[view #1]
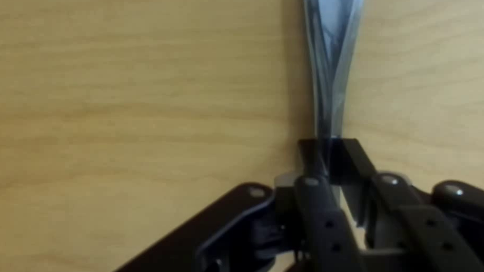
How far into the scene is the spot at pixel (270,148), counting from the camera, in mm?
173
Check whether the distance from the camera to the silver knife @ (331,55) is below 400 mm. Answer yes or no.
Yes
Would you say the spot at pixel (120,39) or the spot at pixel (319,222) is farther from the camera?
spot at pixel (120,39)
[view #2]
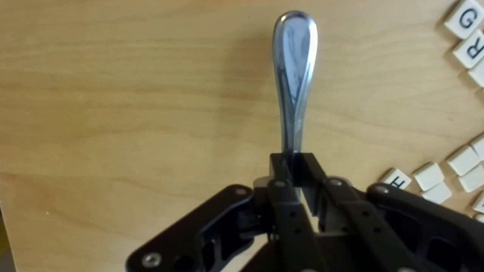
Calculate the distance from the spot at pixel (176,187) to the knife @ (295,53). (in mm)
127
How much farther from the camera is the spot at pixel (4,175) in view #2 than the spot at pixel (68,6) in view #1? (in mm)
43
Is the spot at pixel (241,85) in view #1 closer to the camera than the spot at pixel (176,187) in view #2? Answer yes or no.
Yes
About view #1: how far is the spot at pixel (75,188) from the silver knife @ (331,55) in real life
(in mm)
124
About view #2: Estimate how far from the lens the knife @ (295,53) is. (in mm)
152
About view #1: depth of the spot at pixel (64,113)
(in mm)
165
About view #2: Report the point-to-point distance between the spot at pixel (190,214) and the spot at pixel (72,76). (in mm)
130
